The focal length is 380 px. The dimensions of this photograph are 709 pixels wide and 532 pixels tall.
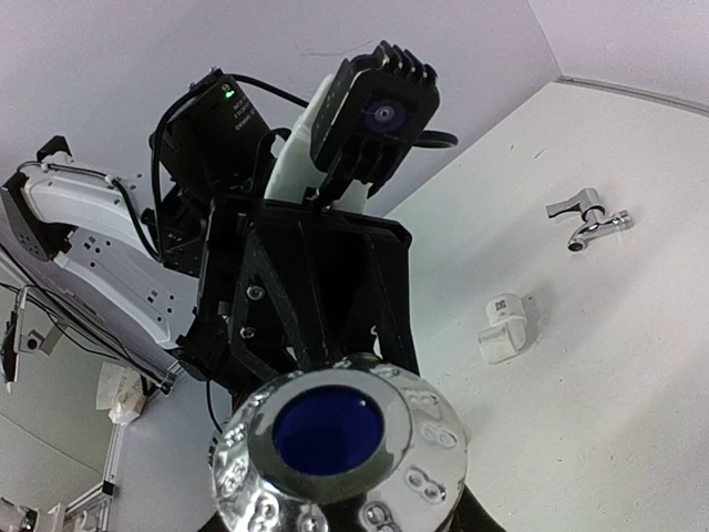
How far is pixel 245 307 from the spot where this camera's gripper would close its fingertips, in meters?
0.09

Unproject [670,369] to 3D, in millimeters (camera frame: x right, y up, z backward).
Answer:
(264, -84, -225)

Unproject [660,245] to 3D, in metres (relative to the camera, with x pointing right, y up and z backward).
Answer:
(0.315, 0.021, -0.293)

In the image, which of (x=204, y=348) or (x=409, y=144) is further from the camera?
(x=204, y=348)

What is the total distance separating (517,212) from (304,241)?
1.322 feet

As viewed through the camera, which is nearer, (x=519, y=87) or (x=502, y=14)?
(x=502, y=14)

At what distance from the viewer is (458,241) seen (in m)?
0.51

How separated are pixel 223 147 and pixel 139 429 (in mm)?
777

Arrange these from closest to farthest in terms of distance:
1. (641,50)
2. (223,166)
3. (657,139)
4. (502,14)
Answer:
(223,166)
(657,139)
(641,50)
(502,14)

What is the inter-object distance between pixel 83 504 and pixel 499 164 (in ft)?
3.59

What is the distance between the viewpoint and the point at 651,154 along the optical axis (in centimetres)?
35.8

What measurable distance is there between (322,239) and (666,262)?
13.44 inches

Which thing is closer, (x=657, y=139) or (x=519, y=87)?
(x=657, y=139)

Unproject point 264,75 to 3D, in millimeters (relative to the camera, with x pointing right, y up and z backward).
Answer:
(-127, 295, -533)

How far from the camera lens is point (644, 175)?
0.35 m

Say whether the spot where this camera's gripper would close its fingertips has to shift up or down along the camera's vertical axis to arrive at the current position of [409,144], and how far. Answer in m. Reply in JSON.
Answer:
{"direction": "up", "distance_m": 0.099}

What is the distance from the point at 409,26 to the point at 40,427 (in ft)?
6.75

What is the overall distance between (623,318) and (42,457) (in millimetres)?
2180

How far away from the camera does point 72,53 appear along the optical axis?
16.87 inches

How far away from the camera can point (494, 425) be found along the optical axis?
0.31 metres

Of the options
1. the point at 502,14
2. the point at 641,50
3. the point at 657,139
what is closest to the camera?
the point at 657,139

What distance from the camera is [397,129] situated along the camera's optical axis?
5.43 inches

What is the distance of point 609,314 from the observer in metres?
0.29

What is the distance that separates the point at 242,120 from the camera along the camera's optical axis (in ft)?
0.69

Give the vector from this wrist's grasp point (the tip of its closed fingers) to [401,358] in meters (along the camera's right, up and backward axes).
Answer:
(0.017, 0.020, -0.034)

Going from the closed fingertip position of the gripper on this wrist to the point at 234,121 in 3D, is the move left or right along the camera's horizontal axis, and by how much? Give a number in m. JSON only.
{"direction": "left", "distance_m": 0.068}

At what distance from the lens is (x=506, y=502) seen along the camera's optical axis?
0.25m
